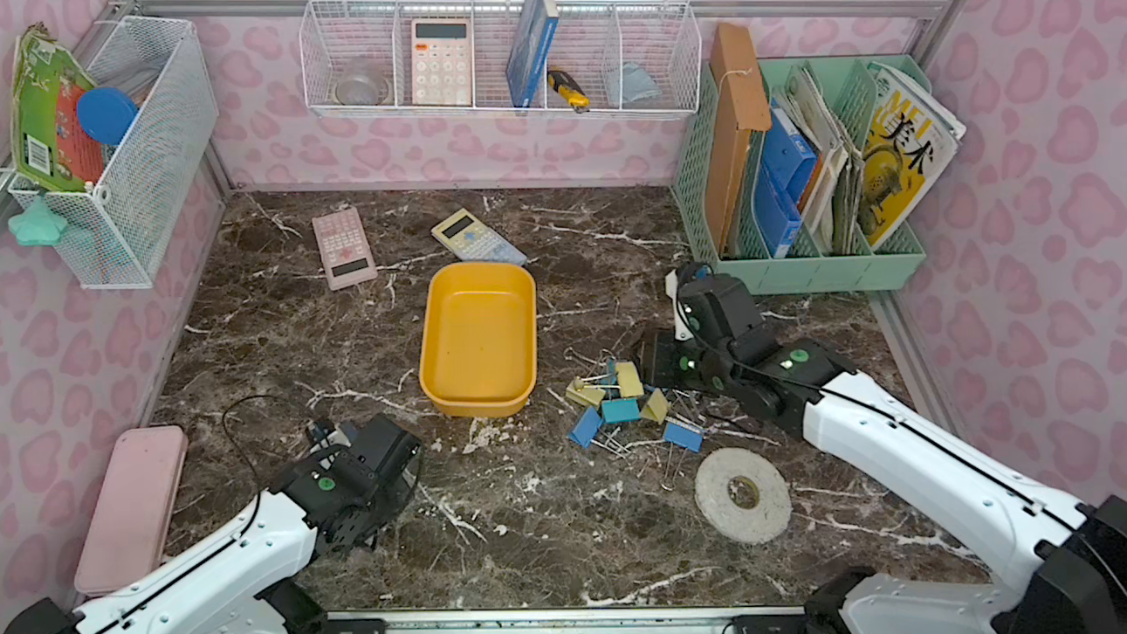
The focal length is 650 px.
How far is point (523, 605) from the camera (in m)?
0.786
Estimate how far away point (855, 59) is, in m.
1.036
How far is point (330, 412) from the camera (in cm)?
94.9
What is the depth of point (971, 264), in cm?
96.7
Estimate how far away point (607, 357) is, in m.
0.991
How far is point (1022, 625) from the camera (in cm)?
42.7
